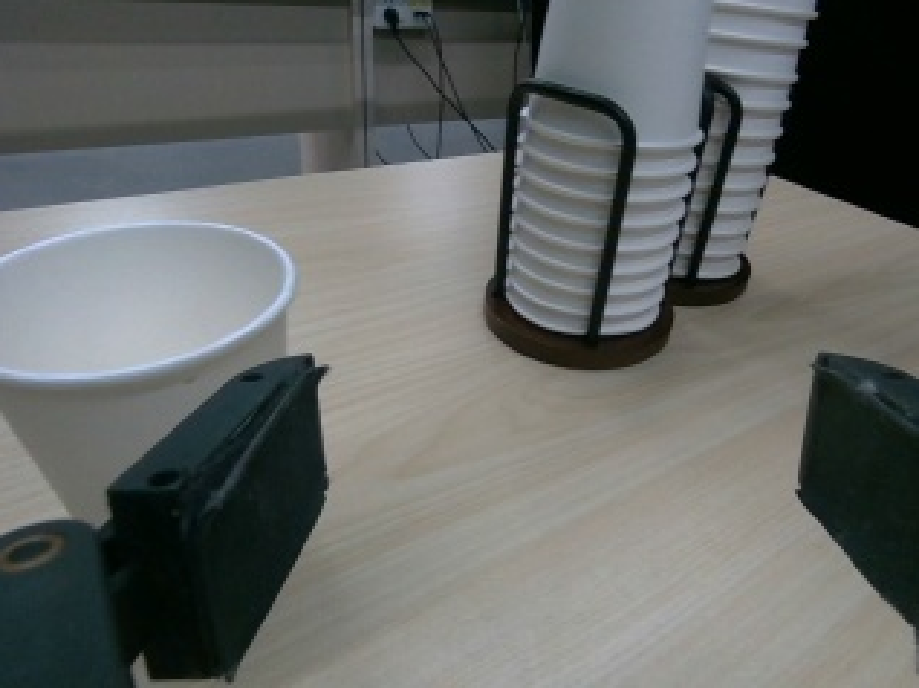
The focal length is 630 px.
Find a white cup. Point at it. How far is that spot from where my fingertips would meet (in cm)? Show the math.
Where the fingertips would meet: pixel (568, 383), depth ≈ 11.4 cm
White cup: pixel (108, 322), depth ≈ 20.2 cm
Ahead = object depth - fingertip depth = 20.2 - 11.4 = 8.8 cm
Right of the fingertips ≈ -14.1 cm
Down from the fingertips ≈ -1.4 cm
Total distance = √(ahead² + right² + down²) = √(8.8² + (-14.1)² + (-1.4)²) = 16.7 cm
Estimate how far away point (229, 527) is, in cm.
7.0
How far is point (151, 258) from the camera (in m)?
0.203
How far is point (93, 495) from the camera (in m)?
0.165
